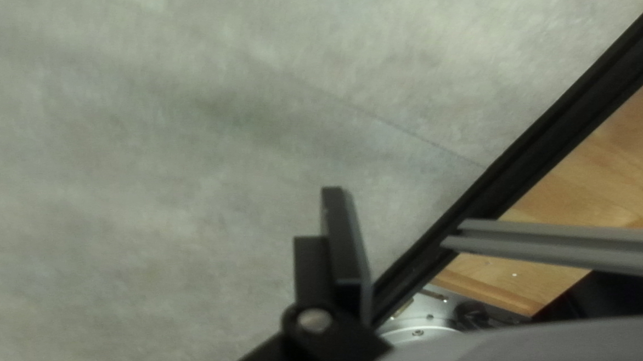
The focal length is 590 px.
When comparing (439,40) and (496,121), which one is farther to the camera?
(496,121)

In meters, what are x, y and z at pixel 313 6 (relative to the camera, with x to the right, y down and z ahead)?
(-0.004, -0.088, 0.304)

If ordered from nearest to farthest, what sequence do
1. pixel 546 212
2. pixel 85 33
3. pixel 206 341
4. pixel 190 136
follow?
pixel 85 33, pixel 190 136, pixel 546 212, pixel 206 341

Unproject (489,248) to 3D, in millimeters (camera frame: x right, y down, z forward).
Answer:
(102, 42, 365)

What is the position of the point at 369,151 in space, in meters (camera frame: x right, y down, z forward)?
(0.030, -0.018, 0.369)

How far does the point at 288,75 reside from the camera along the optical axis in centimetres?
32.8

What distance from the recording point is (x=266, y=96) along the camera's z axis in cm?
33.5

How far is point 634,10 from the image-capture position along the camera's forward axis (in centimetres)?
32.6

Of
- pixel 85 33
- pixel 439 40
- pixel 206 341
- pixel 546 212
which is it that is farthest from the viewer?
pixel 206 341

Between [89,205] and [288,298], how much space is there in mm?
166

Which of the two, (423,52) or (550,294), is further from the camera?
(550,294)

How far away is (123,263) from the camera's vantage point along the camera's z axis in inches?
16.19

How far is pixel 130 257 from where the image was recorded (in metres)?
0.408

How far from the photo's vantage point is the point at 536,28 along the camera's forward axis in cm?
32.6

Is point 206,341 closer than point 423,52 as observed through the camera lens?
No

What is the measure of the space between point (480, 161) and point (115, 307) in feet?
0.936

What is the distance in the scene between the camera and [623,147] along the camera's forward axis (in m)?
0.393

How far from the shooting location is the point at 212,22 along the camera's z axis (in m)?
0.303

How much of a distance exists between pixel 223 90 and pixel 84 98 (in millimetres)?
76

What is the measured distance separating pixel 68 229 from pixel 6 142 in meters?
0.075

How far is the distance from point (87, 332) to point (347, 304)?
40.4cm

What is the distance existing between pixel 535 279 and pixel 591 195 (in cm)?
8.5

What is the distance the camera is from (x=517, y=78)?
34.5 centimetres
